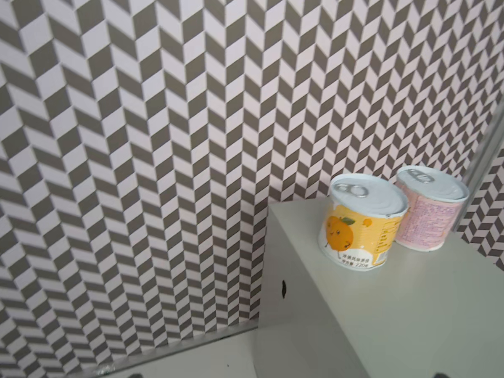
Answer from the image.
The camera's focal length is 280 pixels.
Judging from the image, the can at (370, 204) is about 0.092 meters long.
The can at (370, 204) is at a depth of 0.253 meters.
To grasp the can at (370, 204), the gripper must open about 0.063 meters.
